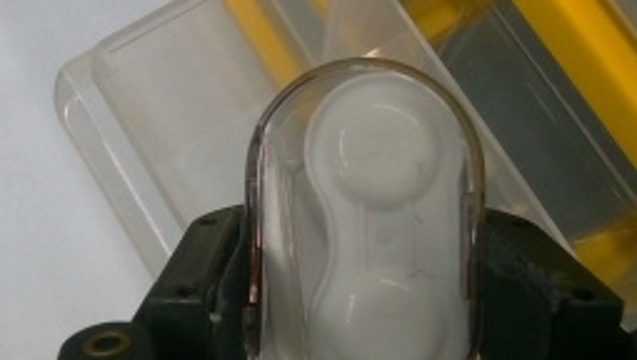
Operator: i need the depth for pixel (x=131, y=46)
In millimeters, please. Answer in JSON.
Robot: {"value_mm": 124}
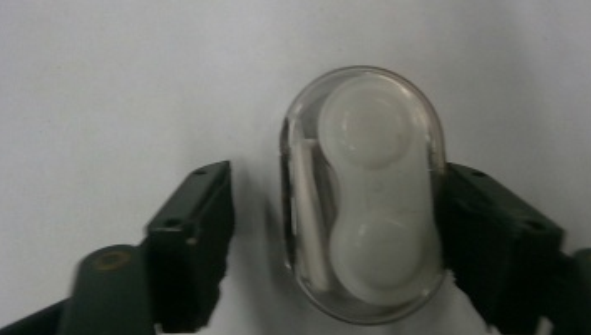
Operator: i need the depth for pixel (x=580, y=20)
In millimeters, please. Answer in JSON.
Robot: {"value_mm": 111}
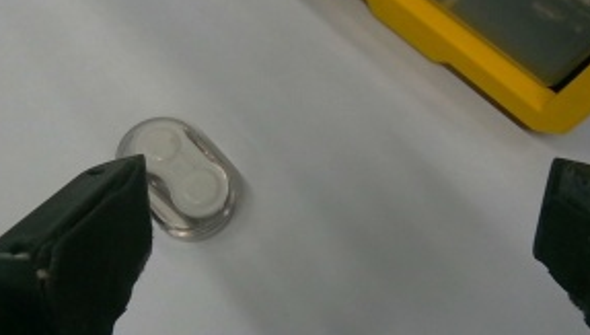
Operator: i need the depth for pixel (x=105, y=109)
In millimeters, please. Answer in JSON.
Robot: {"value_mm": 242}
